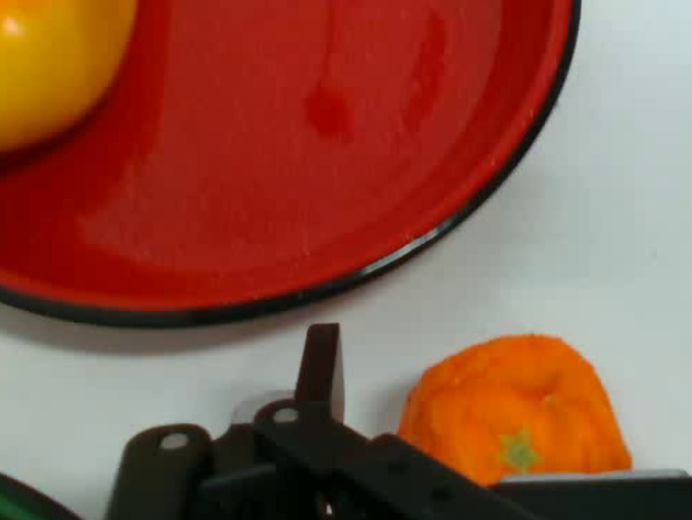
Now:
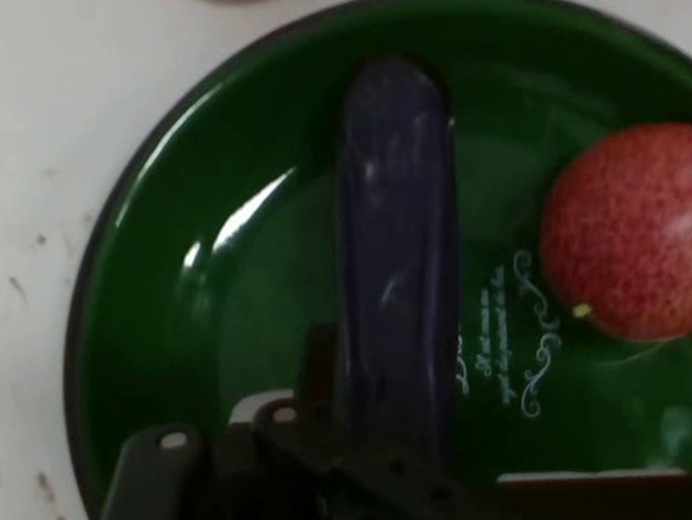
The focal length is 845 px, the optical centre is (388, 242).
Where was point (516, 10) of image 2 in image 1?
out of view
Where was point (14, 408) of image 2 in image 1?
out of view
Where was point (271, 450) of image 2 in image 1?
on the gripper
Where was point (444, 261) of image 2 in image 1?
out of view
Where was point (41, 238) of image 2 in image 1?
out of view
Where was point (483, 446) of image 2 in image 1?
out of view
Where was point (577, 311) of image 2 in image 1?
out of view
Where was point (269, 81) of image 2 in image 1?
out of view
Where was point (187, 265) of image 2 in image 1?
out of view
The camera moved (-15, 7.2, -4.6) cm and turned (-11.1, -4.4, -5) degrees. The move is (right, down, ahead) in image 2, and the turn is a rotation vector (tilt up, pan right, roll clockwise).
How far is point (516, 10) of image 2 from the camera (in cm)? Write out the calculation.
Match in image 1: out of view, so can't triangulate
Estimated depth: about 26.0 cm
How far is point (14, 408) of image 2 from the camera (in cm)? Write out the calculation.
Match in image 1: out of view, so can't triangulate
Estimated depth: about 26.1 cm
